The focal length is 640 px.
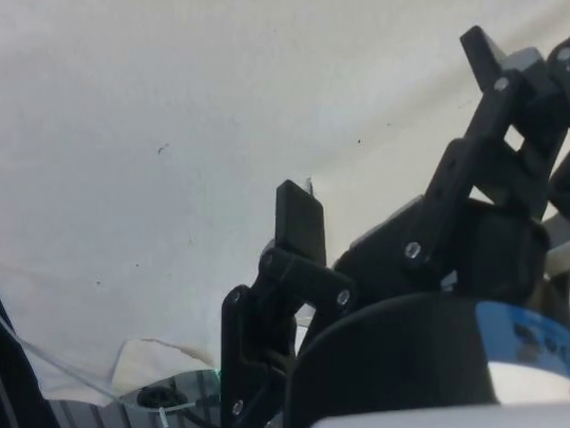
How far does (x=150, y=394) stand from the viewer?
924mm

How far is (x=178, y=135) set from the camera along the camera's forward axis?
64.2cm

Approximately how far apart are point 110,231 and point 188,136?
162 mm

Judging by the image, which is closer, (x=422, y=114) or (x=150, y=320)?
(x=422, y=114)

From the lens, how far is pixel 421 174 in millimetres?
667

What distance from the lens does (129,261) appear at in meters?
0.756

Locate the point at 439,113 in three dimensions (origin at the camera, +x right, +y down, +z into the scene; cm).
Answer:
(15.0, -9.7, 62.0)

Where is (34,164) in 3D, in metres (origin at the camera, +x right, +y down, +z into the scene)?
(-0.256, -0.051, 0.667)

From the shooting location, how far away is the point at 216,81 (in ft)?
1.980

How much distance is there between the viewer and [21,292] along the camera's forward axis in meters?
0.790

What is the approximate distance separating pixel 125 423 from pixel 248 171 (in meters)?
0.518

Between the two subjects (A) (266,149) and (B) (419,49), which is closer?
(B) (419,49)

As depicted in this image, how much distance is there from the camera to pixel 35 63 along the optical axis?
0.594 m

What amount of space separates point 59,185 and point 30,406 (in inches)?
17.00

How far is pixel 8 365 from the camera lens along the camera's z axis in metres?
0.887

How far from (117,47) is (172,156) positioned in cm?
12.5

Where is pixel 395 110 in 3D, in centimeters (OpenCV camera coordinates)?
(10.7, -10.0, 61.8)

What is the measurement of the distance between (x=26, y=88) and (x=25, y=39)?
0.164 feet

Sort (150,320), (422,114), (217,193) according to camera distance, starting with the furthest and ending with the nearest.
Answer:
1. (150,320)
2. (217,193)
3. (422,114)

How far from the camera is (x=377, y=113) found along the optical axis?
0.621 meters

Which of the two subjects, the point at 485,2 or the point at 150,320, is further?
the point at 150,320

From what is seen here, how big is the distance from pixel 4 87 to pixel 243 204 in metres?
0.257

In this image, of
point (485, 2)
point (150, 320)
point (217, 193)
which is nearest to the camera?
point (485, 2)
